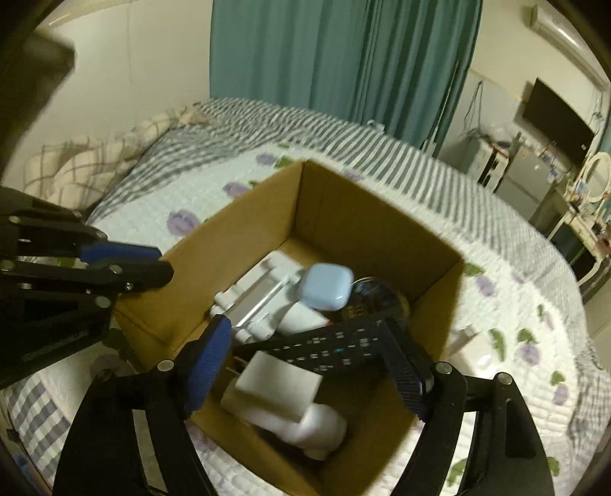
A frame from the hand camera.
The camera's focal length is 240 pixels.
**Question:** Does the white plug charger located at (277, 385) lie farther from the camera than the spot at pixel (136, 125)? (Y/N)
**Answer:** N

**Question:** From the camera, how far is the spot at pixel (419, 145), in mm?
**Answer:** 1854mm

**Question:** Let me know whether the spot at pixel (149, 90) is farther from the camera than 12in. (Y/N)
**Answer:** Y

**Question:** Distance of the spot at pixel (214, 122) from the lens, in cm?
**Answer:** 51.4cm

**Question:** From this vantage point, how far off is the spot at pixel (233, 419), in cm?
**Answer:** 15.0cm

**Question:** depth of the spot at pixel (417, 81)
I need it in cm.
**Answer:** 144.8cm

